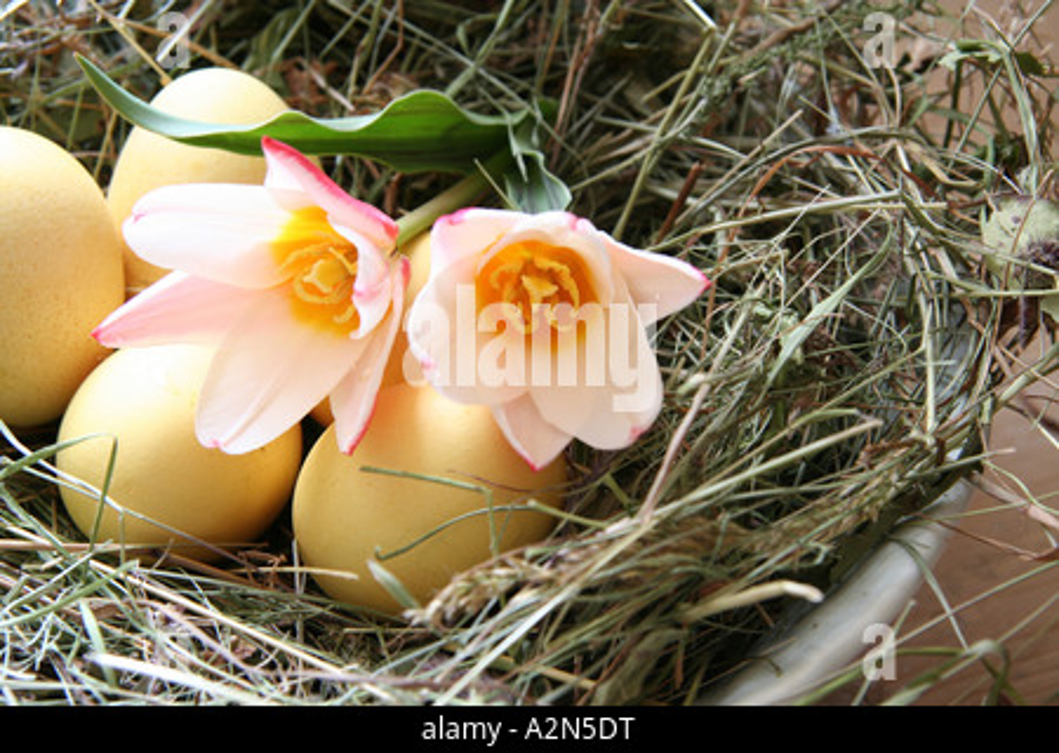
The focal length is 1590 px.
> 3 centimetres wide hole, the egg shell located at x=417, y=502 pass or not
No.
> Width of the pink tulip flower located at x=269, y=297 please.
5.0 centimetres.
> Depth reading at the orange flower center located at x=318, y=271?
26.2 centimetres.
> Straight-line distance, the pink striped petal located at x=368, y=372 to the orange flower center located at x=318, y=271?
1.9 centimetres.
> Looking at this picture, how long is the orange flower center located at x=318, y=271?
2.2 centimetres.
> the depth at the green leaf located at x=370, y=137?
28.6 centimetres.
